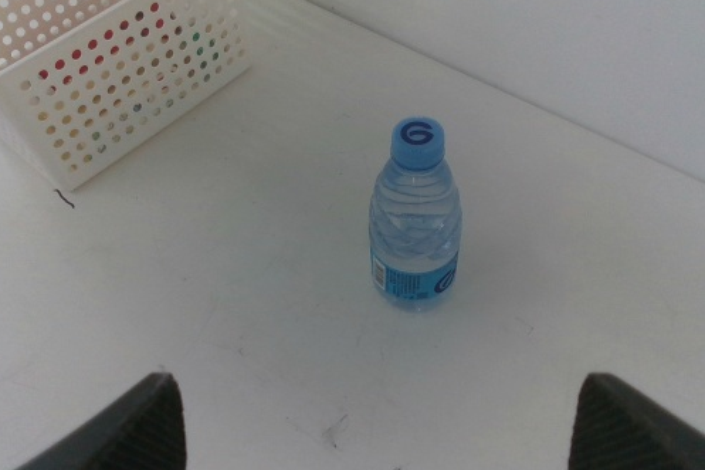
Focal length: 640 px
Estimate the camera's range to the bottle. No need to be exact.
43 centimeters.
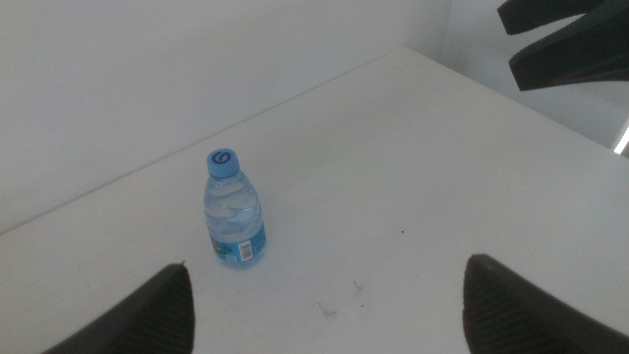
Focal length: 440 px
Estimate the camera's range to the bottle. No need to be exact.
48 centimeters.
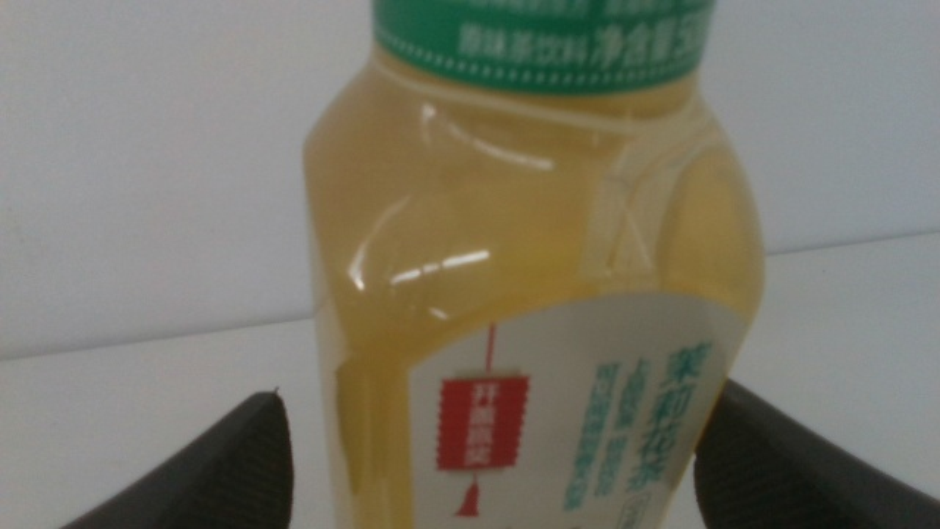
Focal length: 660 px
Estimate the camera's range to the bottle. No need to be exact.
25 centimeters.
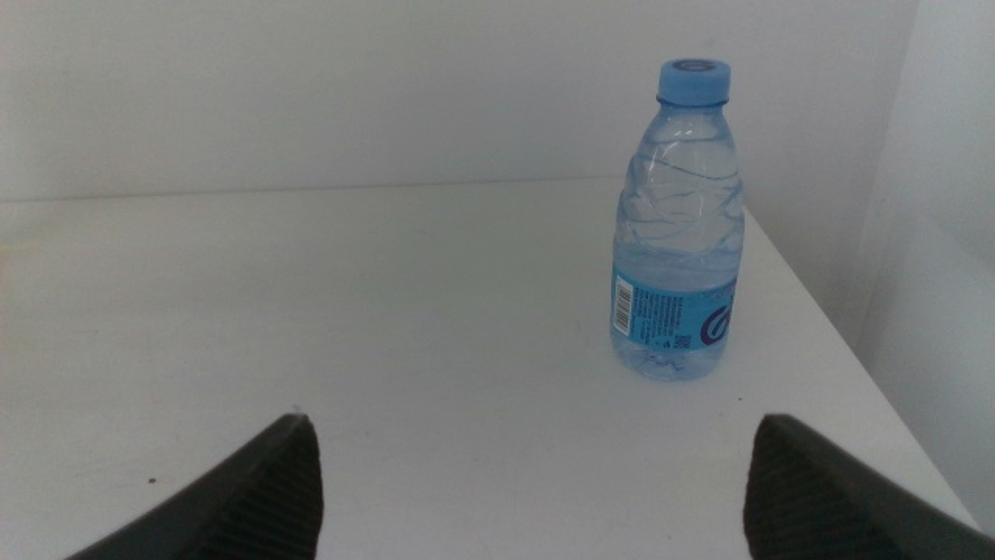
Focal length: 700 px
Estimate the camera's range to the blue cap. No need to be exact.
31 centimeters.
